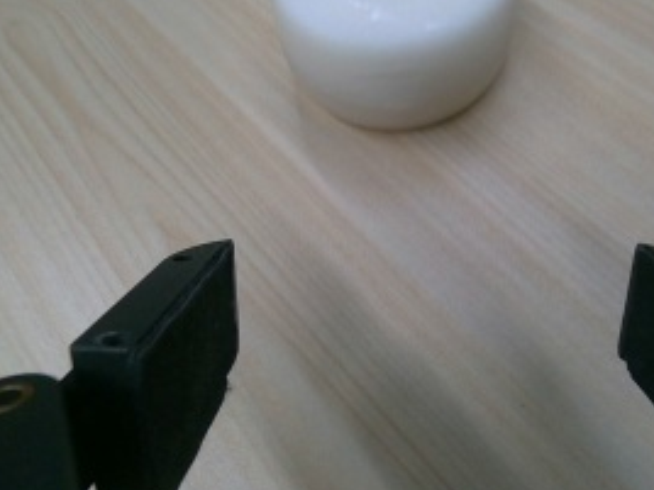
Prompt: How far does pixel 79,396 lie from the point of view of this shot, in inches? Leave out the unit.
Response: 2.6

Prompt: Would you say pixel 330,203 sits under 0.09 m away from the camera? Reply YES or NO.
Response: NO

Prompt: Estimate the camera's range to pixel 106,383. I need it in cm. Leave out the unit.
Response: 6.5

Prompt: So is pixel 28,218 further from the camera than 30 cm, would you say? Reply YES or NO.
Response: NO

